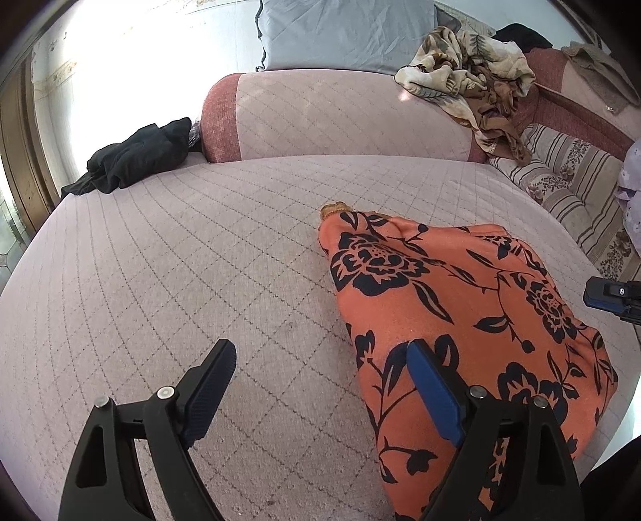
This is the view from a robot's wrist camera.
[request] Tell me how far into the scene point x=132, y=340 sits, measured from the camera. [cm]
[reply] 16.5
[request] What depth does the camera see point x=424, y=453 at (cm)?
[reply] 8.3
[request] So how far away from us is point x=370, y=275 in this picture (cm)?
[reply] 15.7
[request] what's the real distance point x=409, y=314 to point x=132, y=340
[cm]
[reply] 21.9
